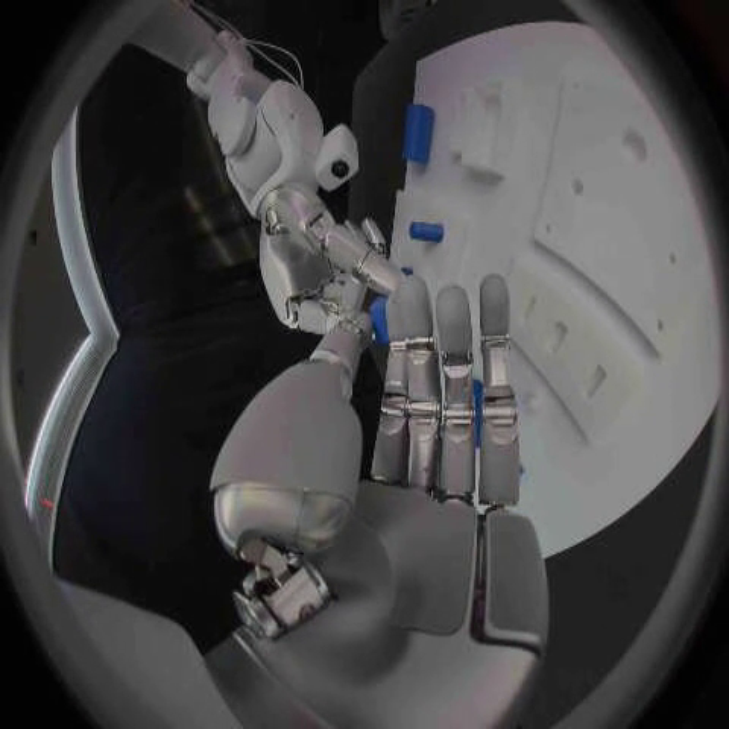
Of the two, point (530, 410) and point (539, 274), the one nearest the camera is point (539, 274).
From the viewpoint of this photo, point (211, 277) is 102.2 centimetres away.
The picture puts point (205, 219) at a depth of 87.8 centimetres.
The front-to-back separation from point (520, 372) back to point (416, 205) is 7.7 centimetres.
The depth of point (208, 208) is 86.2 centimetres.
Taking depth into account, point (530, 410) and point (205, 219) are 149.1 centimetres apart.
